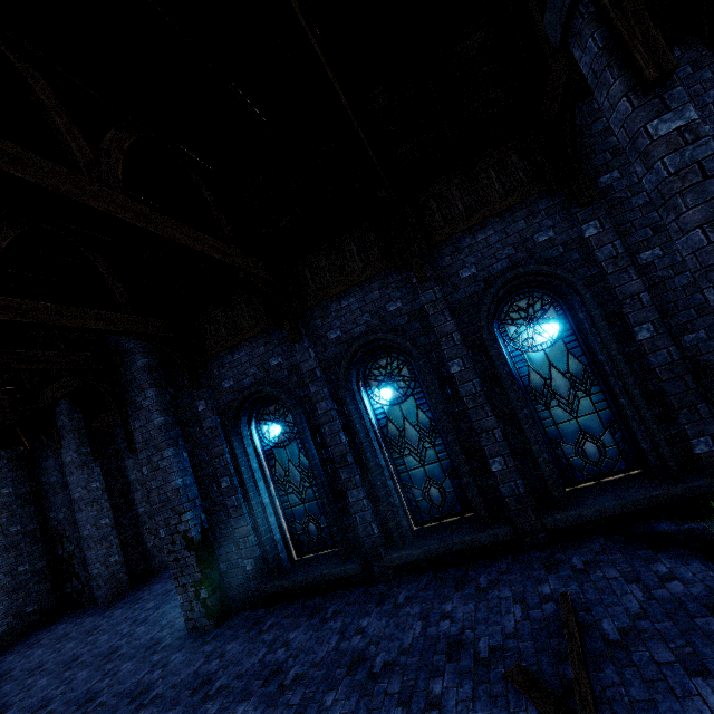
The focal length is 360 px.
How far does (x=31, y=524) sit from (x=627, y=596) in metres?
20.2

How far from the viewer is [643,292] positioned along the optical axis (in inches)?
232

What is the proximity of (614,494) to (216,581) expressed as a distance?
333 inches

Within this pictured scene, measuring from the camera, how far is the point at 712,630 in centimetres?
368

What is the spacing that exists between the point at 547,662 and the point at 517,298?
5.52 metres

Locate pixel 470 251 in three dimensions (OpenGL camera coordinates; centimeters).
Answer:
(218, 203, -688)

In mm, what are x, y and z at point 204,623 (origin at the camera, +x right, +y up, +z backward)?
(-3456, -6038, -8102)

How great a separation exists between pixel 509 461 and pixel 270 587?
18.7ft

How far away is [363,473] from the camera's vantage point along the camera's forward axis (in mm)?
7477

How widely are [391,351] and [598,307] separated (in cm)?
381

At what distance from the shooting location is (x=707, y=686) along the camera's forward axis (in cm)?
319

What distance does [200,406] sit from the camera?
883cm

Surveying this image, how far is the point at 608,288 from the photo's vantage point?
6117mm

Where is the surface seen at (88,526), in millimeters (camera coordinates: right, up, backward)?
(-10457, -6587, -13914)

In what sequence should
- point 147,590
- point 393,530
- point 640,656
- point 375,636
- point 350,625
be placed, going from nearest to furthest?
point 640,656, point 375,636, point 350,625, point 393,530, point 147,590

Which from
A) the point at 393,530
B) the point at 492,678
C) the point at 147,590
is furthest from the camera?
the point at 147,590

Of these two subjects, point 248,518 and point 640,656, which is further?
point 248,518

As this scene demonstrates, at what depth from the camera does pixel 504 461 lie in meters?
6.53

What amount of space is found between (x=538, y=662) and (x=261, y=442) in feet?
21.6

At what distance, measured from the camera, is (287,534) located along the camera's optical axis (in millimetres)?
8406

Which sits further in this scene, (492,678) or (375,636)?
(375,636)

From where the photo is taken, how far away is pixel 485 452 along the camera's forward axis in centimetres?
664

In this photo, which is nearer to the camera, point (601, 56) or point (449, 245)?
point (601, 56)
